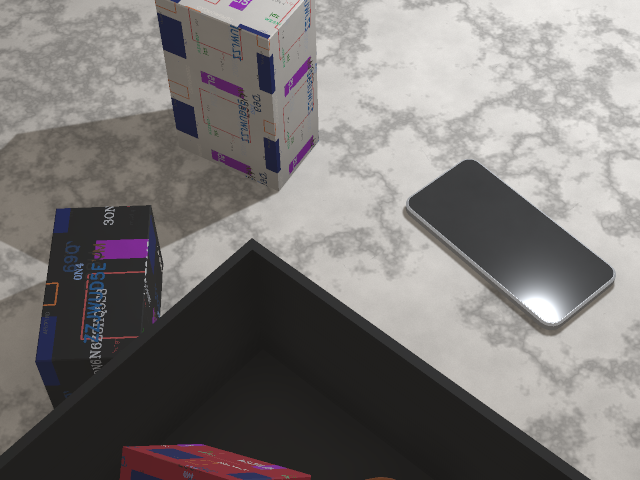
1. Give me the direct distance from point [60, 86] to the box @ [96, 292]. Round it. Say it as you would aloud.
twenty-nine centimetres
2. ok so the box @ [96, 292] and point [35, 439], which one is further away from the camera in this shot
the box @ [96, 292]
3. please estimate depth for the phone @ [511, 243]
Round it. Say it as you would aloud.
eighty-eight centimetres
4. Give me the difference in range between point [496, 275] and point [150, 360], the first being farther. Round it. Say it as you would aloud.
fifteen centimetres
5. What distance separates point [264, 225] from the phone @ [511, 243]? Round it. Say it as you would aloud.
nineteen centimetres
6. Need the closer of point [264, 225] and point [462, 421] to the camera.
point [462, 421]
